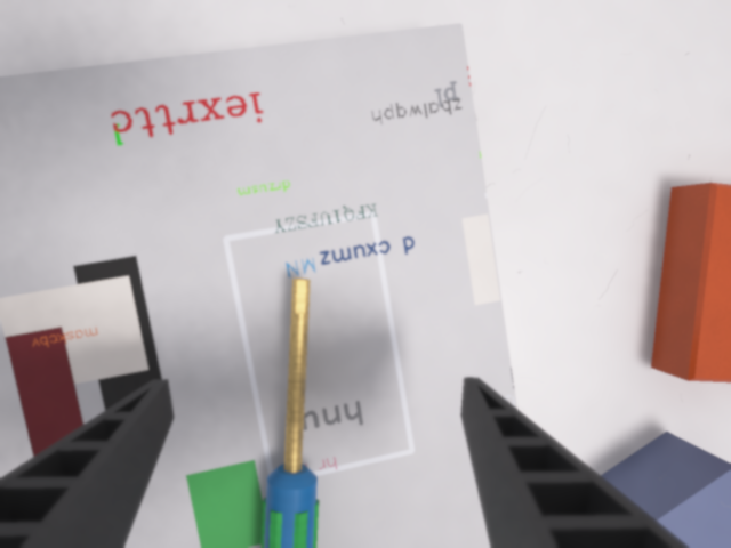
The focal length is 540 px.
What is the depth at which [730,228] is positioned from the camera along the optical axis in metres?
0.19

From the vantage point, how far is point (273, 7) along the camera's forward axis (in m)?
0.18

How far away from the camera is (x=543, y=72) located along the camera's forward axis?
0.20 m

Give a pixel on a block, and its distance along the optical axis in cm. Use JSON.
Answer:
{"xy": [696, 285], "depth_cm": 19.6}

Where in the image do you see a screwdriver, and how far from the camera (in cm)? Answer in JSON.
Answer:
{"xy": [292, 477], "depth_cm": 15.9}

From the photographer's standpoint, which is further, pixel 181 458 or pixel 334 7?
pixel 334 7

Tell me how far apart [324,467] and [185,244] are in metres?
0.08

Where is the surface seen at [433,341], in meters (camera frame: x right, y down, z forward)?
(0.022, 0.022, 0.177)

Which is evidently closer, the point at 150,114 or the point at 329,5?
the point at 150,114

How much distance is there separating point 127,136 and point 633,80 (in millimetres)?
182

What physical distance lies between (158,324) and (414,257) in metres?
0.08

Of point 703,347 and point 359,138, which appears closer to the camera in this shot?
point 359,138

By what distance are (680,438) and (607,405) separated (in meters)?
0.03

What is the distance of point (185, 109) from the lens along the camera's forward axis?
159 millimetres

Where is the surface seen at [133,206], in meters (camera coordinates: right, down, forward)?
(-0.068, -0.020, 0.159)

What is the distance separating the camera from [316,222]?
16.8 cm

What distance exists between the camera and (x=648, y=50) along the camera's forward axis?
208 millimetres

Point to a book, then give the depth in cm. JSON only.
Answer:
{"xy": [208, 251], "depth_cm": 16.3}

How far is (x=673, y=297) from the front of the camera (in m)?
0.21

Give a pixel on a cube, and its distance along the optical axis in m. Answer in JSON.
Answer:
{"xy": [680, 489], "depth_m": 0.191}

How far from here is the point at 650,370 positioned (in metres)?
0.22
